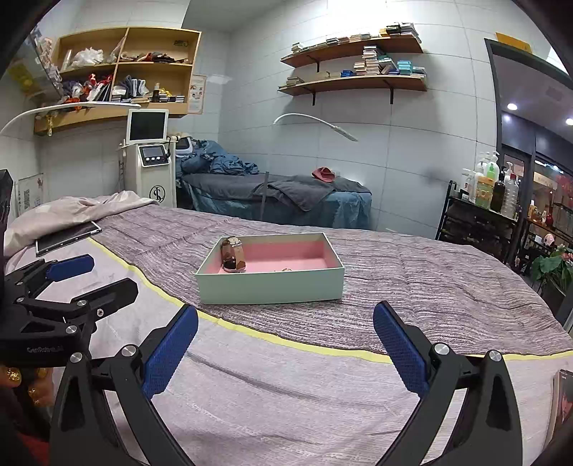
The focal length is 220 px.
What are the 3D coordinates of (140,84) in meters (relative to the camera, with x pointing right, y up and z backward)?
(-1.191, 1.279, -1.136)

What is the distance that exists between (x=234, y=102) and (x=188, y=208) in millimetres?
1576

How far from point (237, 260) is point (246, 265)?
3.7cm

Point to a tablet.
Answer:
(66,237)

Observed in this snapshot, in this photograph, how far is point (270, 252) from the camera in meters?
0.420

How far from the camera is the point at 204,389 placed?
15.4 centimetres

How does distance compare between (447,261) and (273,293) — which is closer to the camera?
(273,293)

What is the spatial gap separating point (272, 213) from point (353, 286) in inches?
31.08

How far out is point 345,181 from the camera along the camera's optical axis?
3.988 ft

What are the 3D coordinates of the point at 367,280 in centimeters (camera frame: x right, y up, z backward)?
(13.2, -6.3, -33.9)

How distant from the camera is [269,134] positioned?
2024mm

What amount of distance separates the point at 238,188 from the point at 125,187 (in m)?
0.901

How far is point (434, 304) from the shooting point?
25.9 centimetres

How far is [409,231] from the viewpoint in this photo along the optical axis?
50.85 inches

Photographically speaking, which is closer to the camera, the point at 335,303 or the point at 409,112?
the point at 335,303

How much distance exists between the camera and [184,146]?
2117 mm

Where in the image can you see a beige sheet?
(72, 212)

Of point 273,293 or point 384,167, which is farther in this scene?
point 384,167

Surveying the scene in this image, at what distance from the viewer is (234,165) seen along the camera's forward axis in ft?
6.007
